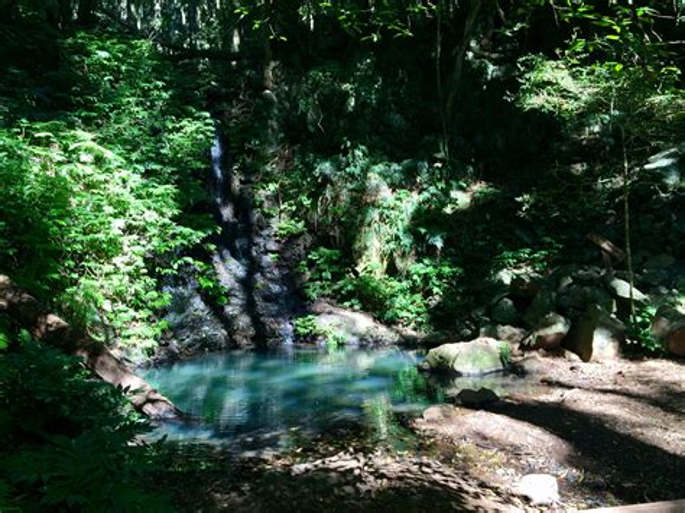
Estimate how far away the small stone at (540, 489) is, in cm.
423.4
